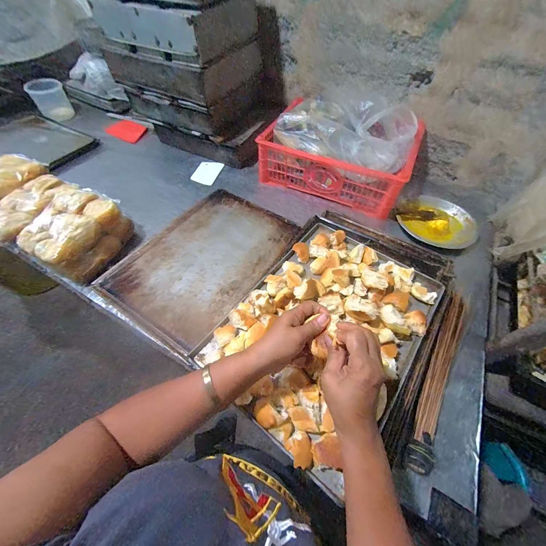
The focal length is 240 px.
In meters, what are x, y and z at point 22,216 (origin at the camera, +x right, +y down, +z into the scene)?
(-0.627, -0.142, 0.607)

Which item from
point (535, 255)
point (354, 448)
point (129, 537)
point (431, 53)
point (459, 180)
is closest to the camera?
point (129, 537)

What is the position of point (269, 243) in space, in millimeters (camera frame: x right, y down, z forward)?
(-9, -80, 658)

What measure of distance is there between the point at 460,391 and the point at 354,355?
355 millimetres

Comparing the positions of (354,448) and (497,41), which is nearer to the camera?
(354,448)

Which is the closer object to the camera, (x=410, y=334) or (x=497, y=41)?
(x=410, y=334)

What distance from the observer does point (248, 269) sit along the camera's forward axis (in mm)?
618

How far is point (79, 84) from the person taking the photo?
100.5cm

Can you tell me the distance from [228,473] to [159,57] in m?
0.923

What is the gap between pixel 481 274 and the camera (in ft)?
2.064

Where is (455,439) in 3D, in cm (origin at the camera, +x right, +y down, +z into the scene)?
(32.2, 29.3, 42.7)

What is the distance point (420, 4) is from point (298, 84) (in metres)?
0.384

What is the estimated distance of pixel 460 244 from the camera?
0.668 metres

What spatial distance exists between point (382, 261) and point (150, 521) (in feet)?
1.824

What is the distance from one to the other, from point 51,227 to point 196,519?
2.088 feet

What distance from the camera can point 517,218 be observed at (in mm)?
580

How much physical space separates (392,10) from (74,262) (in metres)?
0.978

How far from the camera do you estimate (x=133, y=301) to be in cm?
56.8

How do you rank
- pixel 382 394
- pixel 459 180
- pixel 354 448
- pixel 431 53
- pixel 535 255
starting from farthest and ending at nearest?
pixel 459 180, pixel 431 53, pixel 535 255, pixel 382 394, pixel 354 448

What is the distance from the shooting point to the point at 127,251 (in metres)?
0.660

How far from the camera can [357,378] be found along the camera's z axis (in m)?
0.267

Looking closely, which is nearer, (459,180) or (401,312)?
(401,312)

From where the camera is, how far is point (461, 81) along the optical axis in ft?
2.128
